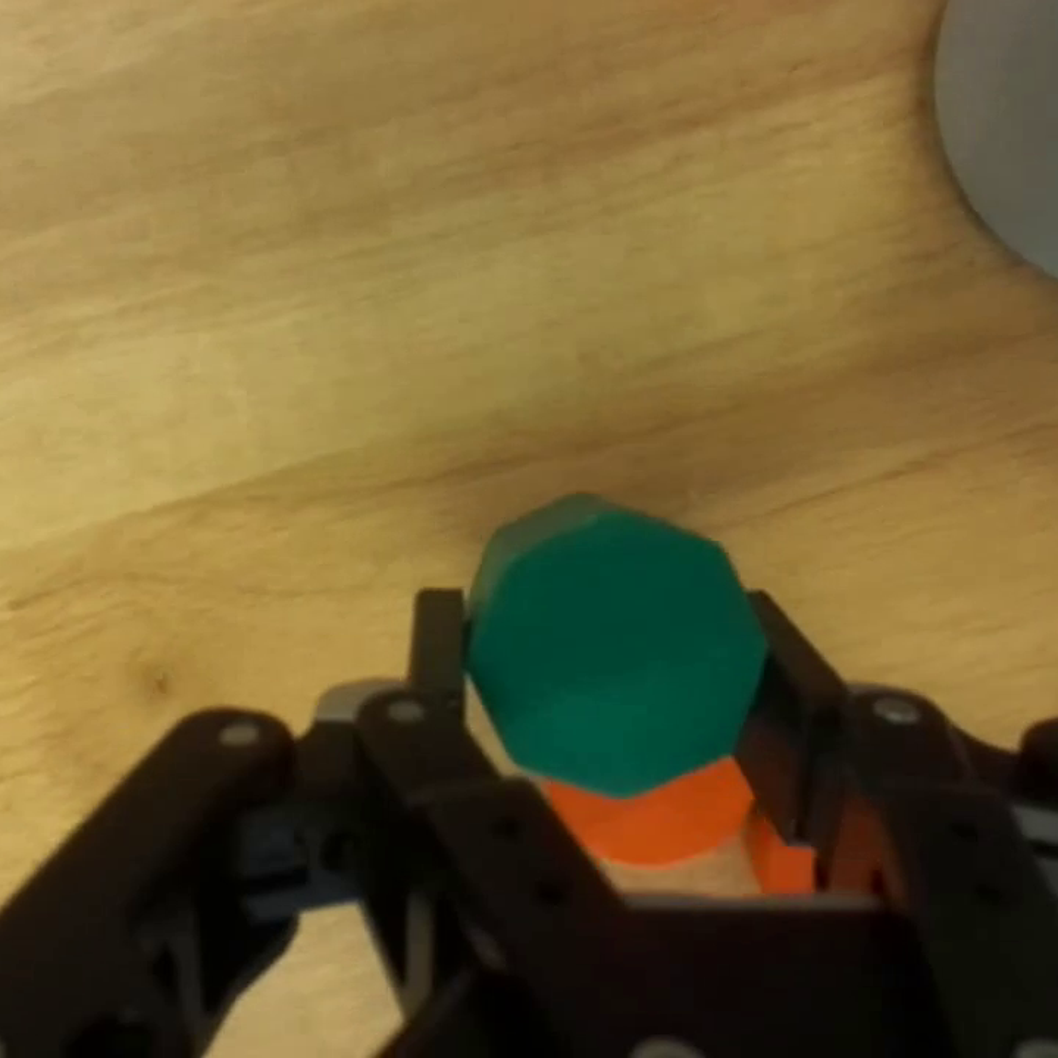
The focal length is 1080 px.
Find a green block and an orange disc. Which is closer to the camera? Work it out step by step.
Green block: at (619, 644), depth ≈ 14.9 cm
Orange disc: at (653, 828), depth ≈ 18.7 cm
Comparison: 14.9 < 18.7
Answer: green block
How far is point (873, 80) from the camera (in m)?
0.183
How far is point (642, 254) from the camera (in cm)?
18.9
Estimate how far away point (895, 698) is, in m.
0.128
